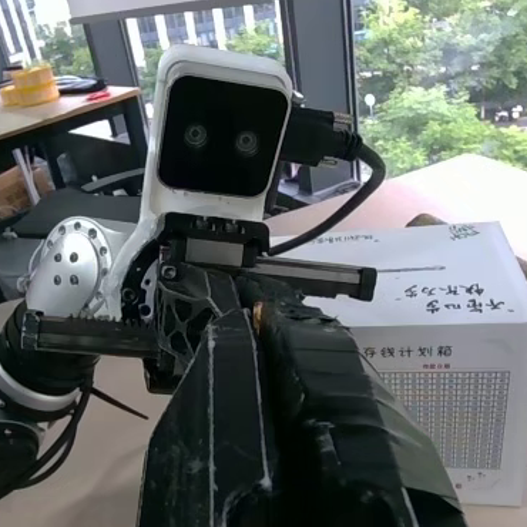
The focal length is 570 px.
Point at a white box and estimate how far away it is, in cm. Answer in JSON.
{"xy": [452, 328], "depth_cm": 28.8}
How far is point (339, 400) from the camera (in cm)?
6.4
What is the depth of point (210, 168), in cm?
19.3
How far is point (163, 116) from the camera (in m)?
0.185
